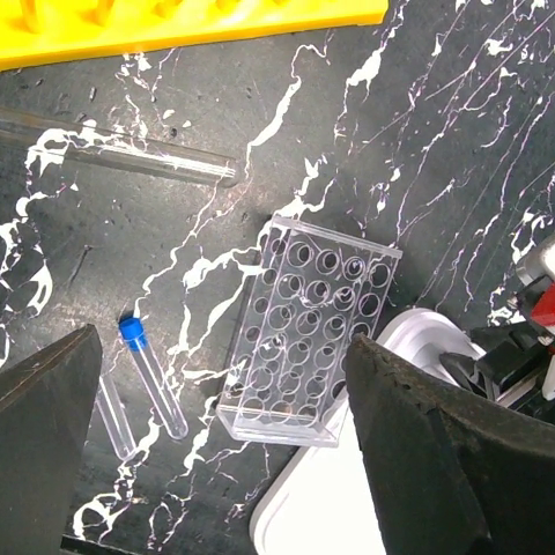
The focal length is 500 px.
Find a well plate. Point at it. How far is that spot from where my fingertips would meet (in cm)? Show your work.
Where the fingertips would meet: pixel (218, 342), depth ≈ 14.9 cm
Well plate: pixel (312, 330), depth ≈ 33.3 cm
Forward = object depth - fingertip depth = 33.3 - 14.9 = 18.4 cm
Right of the fingertips ≈ 5.9 cm
Down from the fingertips ≈ 1.4 cm
Straight-line distance = √(forward² + right² + down²) = √(18.4² + 5.9² + 1.4²) = 19.4 cm
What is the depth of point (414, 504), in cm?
9.6
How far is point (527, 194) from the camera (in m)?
0.368
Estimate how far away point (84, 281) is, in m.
0.281
